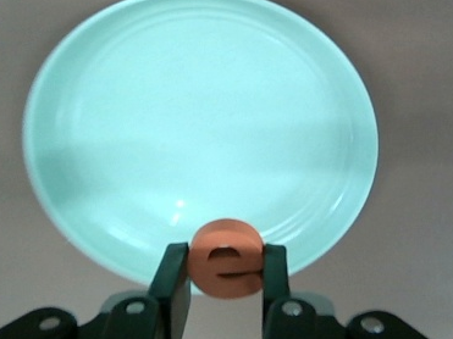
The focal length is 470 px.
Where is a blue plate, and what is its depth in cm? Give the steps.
Position in the image: (192, 106)
Opposite edges: (23, 144), (375, 121)
Apparent size = sqrt((375 - 23)**2 + (144 - 121)**2) = 353 px
Real size ~ 19.6 cm
Depth = focal length * real size / apparent size = 470 * 19.6 / 353 = 26.1 cm
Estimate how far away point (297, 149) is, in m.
0.292
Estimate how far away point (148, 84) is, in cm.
27.2
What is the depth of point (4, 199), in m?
0.307
